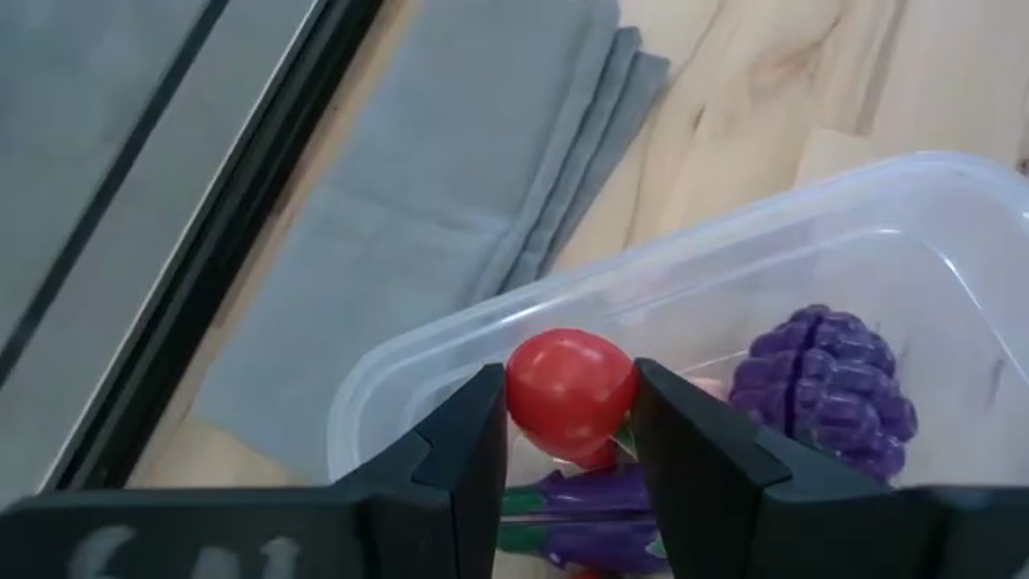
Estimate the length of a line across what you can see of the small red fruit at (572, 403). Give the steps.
Physical size ≈ 2.9 cm
Edge pixels: (572, 328), (572, 464)
Size in the image = 464 − 328 = 136 px
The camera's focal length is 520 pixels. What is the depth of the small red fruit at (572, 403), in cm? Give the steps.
Depth = focal length × physical size ÷ size in the image = 520 × 2.9 ÷ 136 = 11.1 cm
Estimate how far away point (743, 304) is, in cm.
20.1
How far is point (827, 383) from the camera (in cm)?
14.3
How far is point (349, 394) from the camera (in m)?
0.134
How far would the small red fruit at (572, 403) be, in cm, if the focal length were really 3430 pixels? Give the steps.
Depth = focal length × physical size ÷ size in the image = 3430 × 2.9 ÷ 136 = 73.1 cm
